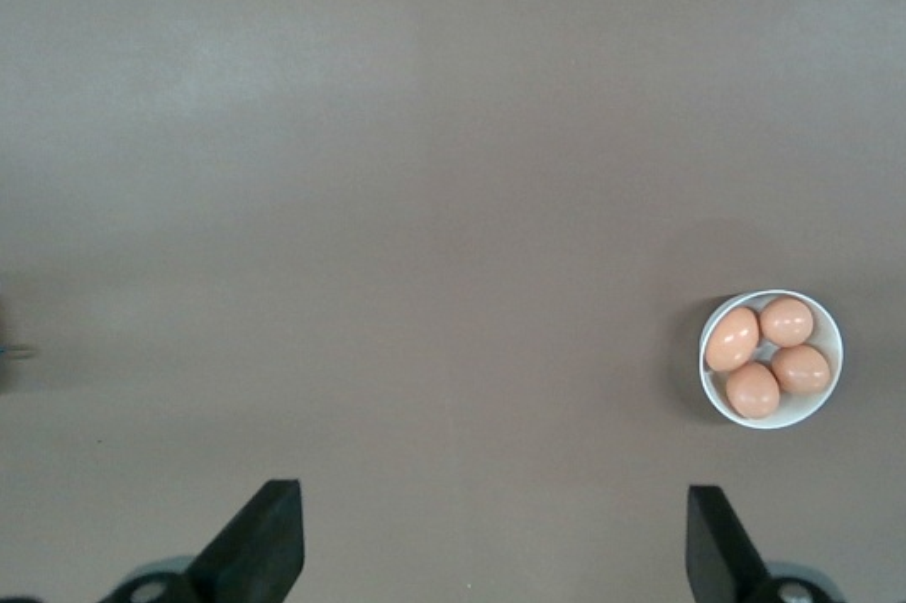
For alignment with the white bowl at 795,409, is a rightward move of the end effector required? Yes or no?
Yes.
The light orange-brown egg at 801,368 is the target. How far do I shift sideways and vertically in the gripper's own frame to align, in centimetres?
22.5 right / 7.2 down
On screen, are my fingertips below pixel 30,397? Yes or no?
Yes.
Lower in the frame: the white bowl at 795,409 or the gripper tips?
The gripper tips.
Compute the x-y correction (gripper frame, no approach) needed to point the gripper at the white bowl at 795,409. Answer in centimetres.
22.4 right / 10.9 down
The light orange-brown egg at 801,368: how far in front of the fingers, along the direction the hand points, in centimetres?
36.4
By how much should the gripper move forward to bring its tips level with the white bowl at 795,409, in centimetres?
37.0
